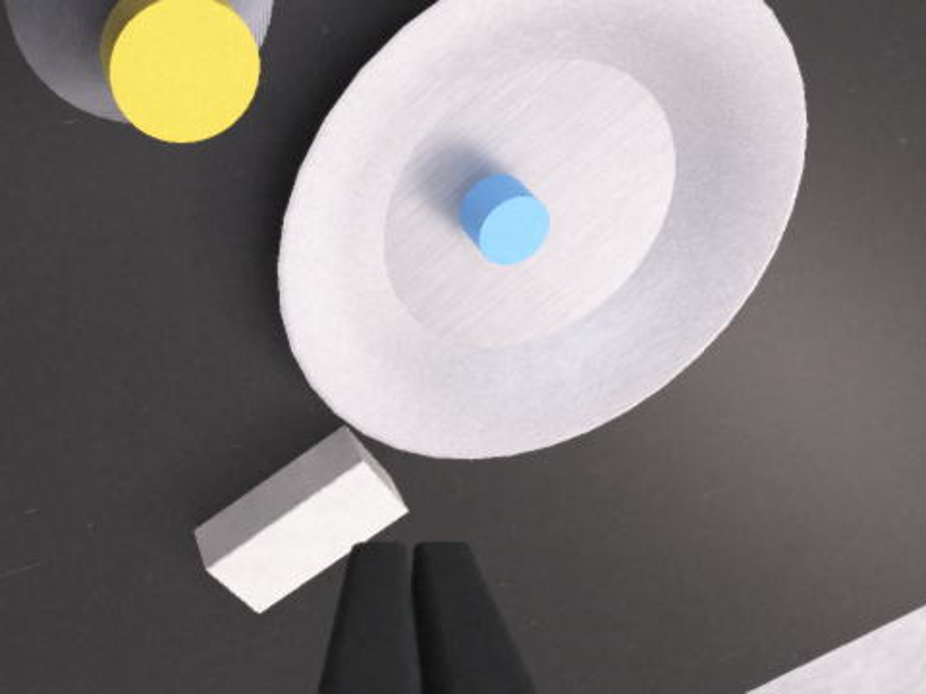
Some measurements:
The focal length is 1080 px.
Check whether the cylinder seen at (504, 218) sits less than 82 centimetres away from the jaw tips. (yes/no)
Yes
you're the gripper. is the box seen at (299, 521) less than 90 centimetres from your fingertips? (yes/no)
Yes
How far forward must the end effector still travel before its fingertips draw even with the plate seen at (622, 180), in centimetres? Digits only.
34.0
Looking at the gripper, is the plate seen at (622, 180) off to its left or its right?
right
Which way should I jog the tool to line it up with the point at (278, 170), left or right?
left
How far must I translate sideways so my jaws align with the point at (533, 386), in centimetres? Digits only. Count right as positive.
9.1
